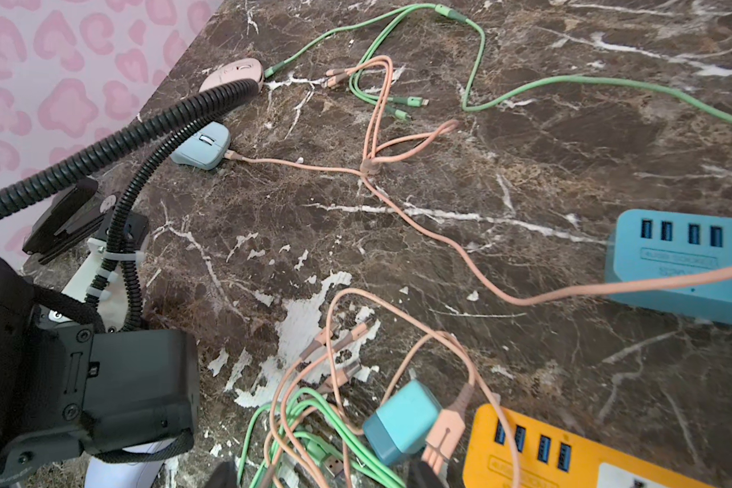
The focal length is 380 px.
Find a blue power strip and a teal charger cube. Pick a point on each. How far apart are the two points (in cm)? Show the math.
Blue power strip: pixel (662, 244), depth ~ 22.9 cm
Teal charger cube: pixel (397, 427), depth ~ 23.5 cm
Difference across the image ~ 19.0 cm
Depth difference = 23.5 - 22.9 = 0.6 cm
Distance = sqrt(difference across the image**2 + depth difference**2) = sqrt(19.0**2 + 0.6**2) = 19.0 cm
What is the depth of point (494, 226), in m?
0.308
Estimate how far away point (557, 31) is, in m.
0.367
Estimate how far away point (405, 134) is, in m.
0.387
